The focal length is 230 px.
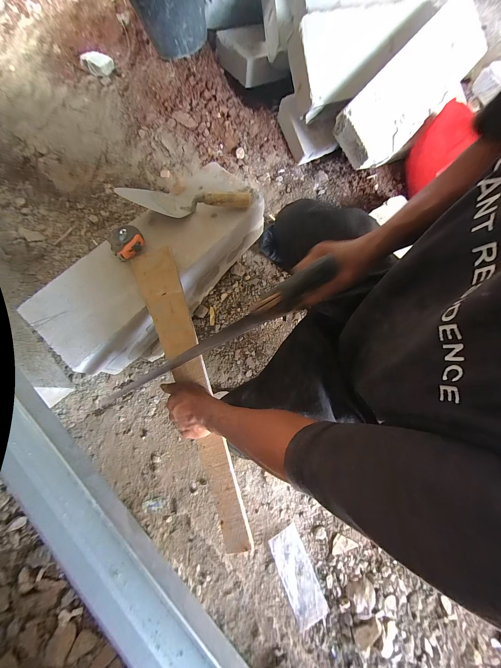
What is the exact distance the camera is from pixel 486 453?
0.424ft

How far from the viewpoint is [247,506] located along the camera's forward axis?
0.600 metres

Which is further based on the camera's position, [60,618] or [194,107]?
[194,107]

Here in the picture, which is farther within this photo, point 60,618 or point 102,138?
point 102,138

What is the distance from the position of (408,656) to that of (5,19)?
2764 millimetres

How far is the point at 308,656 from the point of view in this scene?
51.9 cm

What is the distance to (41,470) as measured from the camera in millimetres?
318

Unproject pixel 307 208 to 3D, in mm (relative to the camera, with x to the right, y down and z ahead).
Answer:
(109, -240, 437)

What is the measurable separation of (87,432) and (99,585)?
0.403 m

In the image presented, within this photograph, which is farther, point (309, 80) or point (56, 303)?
point (309, 80)

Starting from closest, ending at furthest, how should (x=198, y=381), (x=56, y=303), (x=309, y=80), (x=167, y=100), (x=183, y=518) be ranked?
1. (x=198, y=381)
2. (x=56, y=303)
3. (x=183, y=518)
4. (x=309, y=80)
5. (x=167, y=100)

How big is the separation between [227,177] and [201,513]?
34.30 inches

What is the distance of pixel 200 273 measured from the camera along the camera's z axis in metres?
0.584

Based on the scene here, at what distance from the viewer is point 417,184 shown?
2.710ft

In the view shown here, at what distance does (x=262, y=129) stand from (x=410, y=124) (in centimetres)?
48.5

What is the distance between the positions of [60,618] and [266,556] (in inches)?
19.48

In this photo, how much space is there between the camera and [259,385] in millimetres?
422

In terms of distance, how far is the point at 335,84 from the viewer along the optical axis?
687mm

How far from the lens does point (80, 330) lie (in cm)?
47.7

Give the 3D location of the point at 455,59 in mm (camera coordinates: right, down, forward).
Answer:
(660, -885, 734)

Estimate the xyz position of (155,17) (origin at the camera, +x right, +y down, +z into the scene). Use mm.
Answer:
(-286, -948, 682)

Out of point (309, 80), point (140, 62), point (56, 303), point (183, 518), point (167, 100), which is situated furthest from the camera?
point (140, 62)

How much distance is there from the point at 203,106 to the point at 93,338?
0.918m
